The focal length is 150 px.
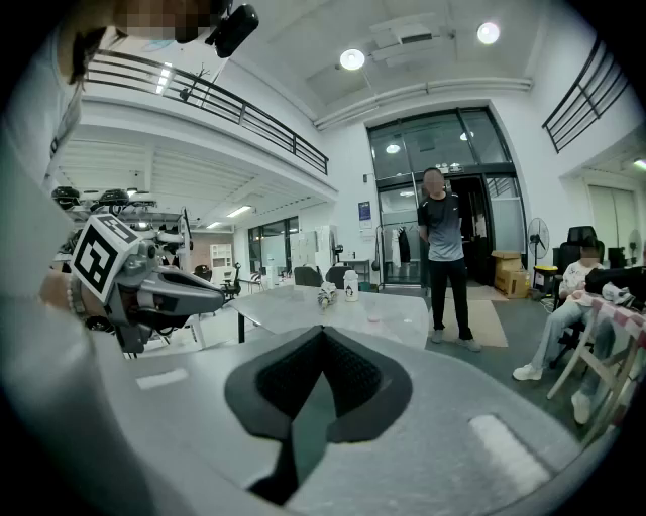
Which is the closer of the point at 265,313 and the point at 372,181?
the point at 265,313

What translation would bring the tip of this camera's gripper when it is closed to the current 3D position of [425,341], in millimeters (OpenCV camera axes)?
(339, 235, 293)

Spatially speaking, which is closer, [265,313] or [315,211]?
[265,313]

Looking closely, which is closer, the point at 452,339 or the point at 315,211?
the point at 452,339

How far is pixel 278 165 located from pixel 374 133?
3203 mm

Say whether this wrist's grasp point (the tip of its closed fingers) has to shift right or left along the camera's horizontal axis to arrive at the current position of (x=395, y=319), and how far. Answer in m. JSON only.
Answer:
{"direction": "right", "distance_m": 0.314}

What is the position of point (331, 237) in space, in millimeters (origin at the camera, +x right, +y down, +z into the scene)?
(195, -383, 3687)

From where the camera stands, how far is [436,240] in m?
1.265

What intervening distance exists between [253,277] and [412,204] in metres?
5.312

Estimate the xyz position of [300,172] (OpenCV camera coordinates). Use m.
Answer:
(-0.450, -1.552, 2.722)

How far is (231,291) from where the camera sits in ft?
11.311

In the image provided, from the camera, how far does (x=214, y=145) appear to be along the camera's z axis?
1.371 m

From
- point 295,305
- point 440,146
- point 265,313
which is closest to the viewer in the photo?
point 265,313

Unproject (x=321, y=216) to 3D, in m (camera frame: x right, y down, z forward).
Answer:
(-0.059, -1.034, 4.189)

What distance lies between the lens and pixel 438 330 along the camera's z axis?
1381 mm

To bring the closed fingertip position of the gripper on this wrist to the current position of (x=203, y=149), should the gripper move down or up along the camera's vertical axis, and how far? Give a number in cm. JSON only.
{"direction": "up", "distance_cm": 127.2}

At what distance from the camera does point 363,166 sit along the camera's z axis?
11.439ft

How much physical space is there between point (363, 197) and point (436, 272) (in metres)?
2.754

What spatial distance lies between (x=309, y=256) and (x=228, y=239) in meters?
3.610

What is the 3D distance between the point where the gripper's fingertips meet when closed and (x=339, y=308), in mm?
721

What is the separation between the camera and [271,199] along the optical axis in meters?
4.114

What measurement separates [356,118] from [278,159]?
300.1 cm

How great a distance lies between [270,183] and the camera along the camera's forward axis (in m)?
3.127

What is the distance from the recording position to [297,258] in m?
4.207

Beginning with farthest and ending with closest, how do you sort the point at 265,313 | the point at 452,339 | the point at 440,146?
the point at 440,146
the point at 452,339
the point at 265,313

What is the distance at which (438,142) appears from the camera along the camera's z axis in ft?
8.874

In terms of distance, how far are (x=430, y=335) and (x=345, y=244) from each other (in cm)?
278.1
